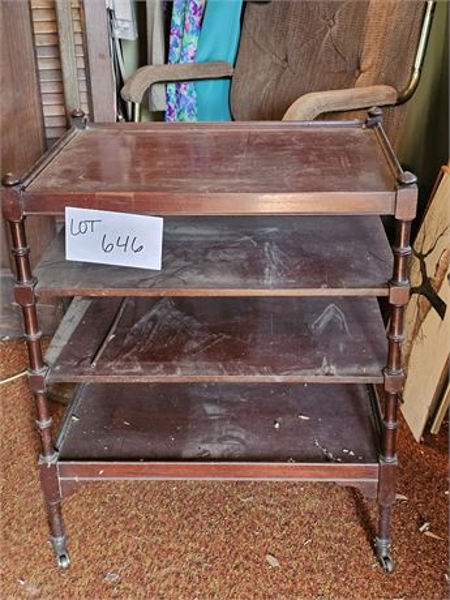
From the shelf corner post at <395, 364>, how far is the white paper tag at <114, 238>?
=> 0.49 m
How far into the scene is the shelf corner post at <395, 364>, counting from the camera?
=> 1.82 m
Range to the white paper tag?
=> 1.78 m
Please, the length of the white paper tag?
=> 0.15 m
Tell me the actual length of the shelf corner post at <395, 364>.
=> 0.62 m
